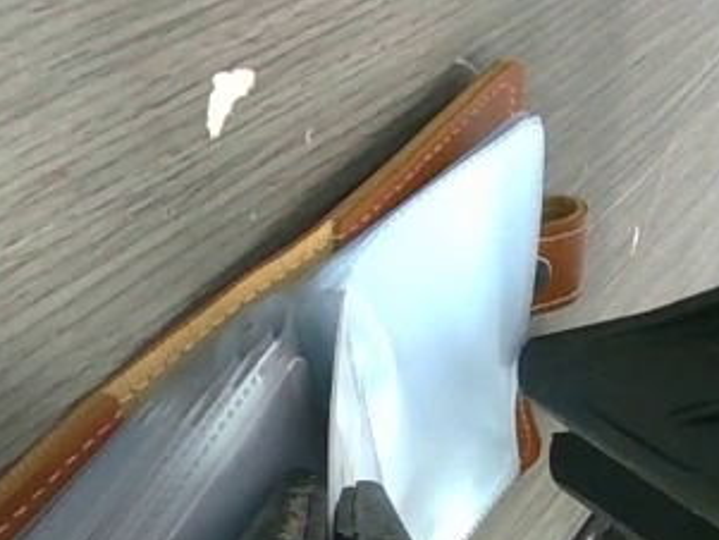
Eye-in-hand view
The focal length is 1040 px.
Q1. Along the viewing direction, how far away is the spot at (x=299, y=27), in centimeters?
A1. 14.7 cm

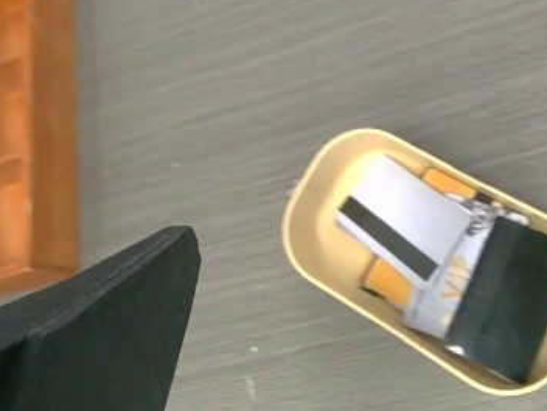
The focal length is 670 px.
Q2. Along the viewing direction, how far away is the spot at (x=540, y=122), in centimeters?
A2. 40.7 cm

